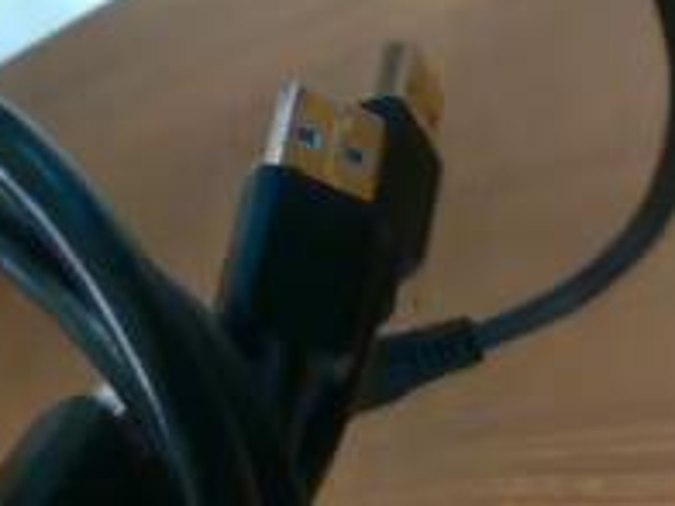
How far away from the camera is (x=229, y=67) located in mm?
695

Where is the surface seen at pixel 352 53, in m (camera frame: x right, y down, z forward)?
(0.008, -0.111, 0.618)

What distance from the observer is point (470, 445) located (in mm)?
473

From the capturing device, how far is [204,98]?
699mm

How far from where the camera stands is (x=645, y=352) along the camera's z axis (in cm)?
43.6

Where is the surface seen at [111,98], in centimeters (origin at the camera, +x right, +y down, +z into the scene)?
(-15.9, -10.9, 77.5)

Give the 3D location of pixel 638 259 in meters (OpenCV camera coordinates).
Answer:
(0.118, 0.002, 0.451)

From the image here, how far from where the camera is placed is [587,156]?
48.7cm

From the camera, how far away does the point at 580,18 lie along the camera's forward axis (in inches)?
20.45

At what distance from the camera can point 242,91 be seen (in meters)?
0.674

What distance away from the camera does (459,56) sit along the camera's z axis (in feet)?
1.842

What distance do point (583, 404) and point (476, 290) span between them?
0.257 ft

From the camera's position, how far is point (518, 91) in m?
0.529
